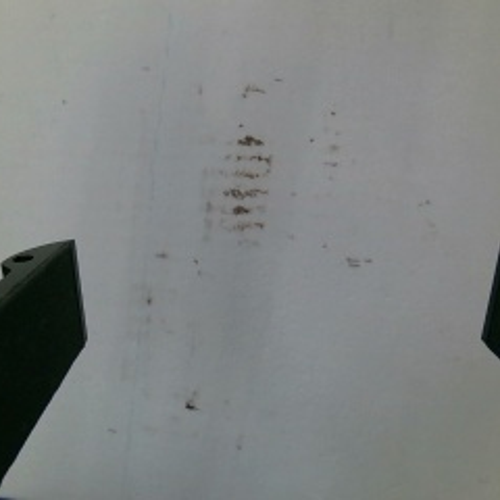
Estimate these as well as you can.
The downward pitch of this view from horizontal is 86 degrees.
